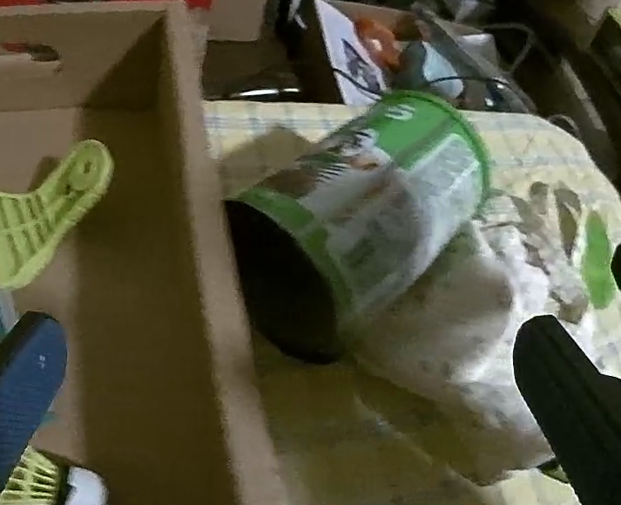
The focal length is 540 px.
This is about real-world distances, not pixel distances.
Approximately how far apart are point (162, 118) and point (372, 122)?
144mm

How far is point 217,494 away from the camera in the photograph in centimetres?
23.1

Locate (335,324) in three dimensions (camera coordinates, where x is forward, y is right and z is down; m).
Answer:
(0.245, 0.012, 0.033)

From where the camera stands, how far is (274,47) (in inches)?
29.72

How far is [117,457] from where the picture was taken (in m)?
0.244

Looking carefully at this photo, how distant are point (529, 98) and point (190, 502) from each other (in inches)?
27.31

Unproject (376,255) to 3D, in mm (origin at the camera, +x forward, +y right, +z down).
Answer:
(247, 30, 1)

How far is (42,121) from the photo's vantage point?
345 millimetres

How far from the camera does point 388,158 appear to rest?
270 millimetres

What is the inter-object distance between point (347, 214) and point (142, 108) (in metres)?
0.209

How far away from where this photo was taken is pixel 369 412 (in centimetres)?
29.5

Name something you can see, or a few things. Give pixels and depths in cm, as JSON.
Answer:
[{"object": "green clip", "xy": [41, 202], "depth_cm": 29.8}, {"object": "shuttlecock", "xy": [57, 486], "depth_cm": 21.1}, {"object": "cardboard box", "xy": [198, 299], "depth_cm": 22.4}]

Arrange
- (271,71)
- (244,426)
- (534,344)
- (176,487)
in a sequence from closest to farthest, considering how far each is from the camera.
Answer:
(534,344), (244,426), (176,487), (271,71)

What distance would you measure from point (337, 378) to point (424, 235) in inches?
3.79

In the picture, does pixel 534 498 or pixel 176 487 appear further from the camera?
pixel 534 498

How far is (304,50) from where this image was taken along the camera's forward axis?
0.741m

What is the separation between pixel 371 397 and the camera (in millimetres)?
300

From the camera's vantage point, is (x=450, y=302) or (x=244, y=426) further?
(x=450, y=302)
